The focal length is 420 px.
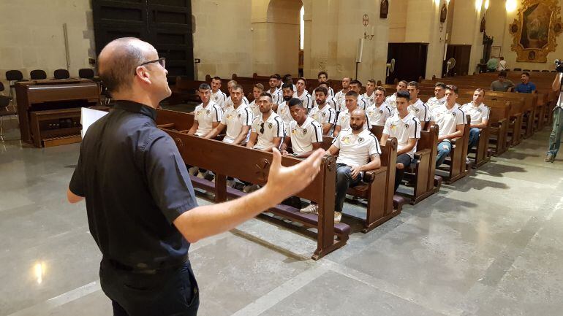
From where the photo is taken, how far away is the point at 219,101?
8.61m

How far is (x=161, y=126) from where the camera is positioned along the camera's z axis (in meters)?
6.79

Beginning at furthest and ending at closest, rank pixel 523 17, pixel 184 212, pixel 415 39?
pixel 523 17, pixel 415 39, pixel 184 212

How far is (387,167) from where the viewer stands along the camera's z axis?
4.59 m

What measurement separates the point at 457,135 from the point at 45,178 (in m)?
5.97

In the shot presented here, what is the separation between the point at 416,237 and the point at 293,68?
45.7 ft

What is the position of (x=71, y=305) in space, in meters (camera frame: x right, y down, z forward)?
(-1.52, 1.07, 3.05)

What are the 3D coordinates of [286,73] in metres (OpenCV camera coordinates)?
(0.22, -3.41, 17.03)

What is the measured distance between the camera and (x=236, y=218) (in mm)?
1195

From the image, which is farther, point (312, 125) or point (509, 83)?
point (509, 83)

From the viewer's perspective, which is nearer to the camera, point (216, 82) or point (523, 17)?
point (216, 82)

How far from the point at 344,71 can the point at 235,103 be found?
7946 millimetres

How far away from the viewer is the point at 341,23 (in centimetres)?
1318

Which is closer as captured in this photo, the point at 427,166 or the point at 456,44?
the point at 427,166

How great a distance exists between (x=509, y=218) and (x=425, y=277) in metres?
1.94

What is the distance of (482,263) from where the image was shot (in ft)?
12.4

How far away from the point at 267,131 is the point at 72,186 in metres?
3.94

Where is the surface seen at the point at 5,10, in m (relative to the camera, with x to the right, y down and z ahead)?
(-6.25, -3.34, 9.59)

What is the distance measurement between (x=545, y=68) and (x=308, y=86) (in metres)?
16.1

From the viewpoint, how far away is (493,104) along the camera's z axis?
8078mm

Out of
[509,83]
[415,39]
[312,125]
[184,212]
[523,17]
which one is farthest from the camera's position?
[523,17]

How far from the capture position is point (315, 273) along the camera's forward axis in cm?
354

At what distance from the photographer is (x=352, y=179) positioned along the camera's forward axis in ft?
14.6
